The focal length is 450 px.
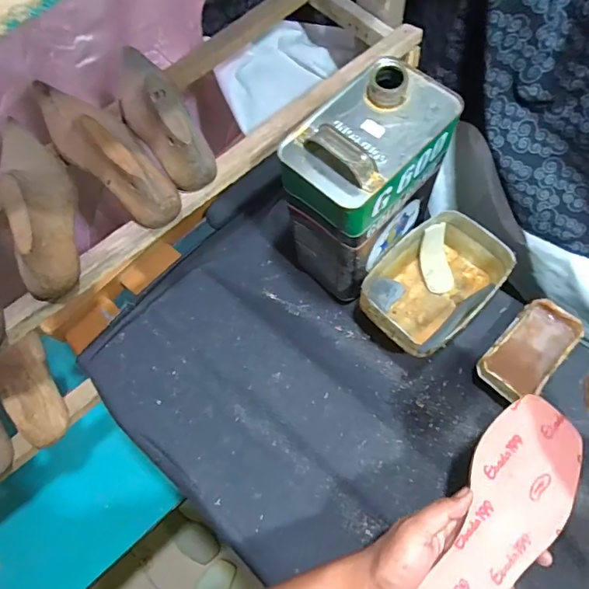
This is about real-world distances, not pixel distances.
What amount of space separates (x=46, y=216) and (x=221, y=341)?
0.254m

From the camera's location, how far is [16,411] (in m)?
0.541

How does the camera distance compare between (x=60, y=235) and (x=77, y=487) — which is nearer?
(x=60, y=235)

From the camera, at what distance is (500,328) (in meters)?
0.587

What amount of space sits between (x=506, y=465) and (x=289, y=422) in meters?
0.248

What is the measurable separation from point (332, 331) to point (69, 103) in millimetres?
428

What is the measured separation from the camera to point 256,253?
0.672m

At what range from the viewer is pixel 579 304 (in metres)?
0.739

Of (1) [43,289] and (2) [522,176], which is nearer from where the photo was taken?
(1) [43,289]

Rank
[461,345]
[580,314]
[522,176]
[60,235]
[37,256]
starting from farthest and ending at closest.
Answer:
[580,314]
[522,176]
[461,345]
[60,235]
[37,256]

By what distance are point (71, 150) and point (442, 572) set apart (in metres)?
0.572

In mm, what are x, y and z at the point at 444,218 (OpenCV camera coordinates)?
(200, -101, 603)

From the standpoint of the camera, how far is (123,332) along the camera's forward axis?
24.45 inches

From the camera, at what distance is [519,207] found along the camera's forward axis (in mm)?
672

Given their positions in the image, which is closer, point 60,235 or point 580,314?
point 60,235

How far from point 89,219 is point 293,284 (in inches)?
24.48

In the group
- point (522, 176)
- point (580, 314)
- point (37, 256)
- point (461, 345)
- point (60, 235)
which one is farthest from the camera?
point (580, 314)

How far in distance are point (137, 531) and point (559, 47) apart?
0.921 meters

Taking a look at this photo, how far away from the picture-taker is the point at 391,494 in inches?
19.93

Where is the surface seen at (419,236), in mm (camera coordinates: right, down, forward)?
(164, -76, 593)

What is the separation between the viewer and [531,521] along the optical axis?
392mm

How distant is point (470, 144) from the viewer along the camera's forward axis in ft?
2.493

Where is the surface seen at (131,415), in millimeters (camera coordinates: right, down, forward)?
(-205, 152, 568)
